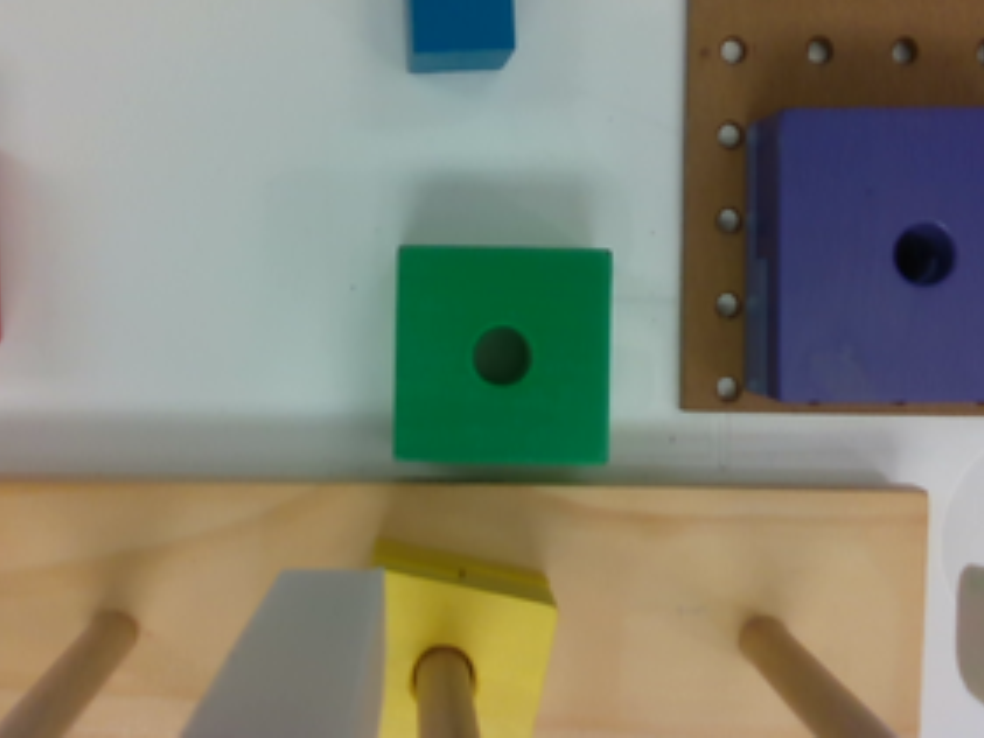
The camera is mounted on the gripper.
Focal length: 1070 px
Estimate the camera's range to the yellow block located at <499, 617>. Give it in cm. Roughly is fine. 28
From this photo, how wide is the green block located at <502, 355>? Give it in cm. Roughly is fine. 6
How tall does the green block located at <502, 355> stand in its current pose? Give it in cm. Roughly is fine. 3
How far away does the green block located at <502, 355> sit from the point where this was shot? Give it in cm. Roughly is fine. 31
